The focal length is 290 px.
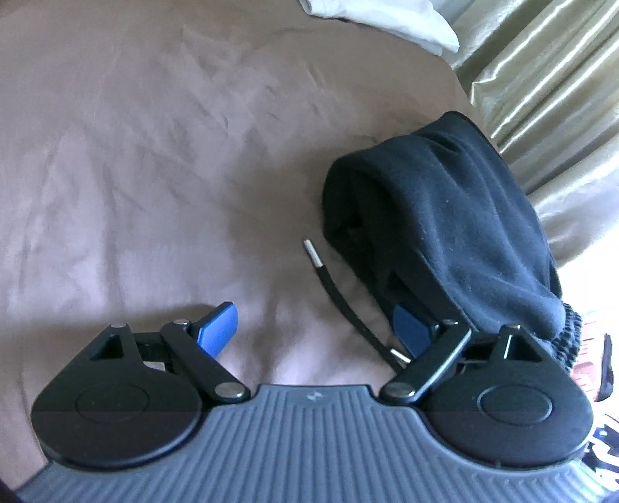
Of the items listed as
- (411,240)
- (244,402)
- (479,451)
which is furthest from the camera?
(411,240)

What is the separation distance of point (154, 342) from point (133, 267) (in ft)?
0.301

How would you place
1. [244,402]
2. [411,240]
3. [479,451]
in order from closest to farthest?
[479,451], [244,402], [411,240]

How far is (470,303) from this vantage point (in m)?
0.163

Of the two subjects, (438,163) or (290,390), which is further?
(438,163)

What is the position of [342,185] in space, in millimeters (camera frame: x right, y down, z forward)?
(20, -51, 196)

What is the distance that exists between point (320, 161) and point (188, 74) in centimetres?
15.0

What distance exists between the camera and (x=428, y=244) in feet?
0.519

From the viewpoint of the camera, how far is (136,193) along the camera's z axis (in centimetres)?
16.6

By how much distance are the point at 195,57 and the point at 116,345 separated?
0.869 ft

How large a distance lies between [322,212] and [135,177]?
14.3cm

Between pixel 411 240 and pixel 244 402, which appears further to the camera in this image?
pixel 411 240

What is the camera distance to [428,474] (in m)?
0.041

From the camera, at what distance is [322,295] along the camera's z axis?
201 millimetres

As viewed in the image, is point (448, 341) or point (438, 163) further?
point (438, 163)

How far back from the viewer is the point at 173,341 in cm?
8.5

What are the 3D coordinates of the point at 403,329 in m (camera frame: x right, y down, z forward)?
(0.041, 0.032, 0.126)

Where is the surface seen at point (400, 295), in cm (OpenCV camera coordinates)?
(5.2, 2.2, 16.7)

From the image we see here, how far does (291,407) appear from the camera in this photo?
0.199ft

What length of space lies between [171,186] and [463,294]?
20.6 cm

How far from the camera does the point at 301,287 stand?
19.6cm

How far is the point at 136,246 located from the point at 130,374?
122 mm

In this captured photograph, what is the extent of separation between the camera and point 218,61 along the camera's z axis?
224 millimetres
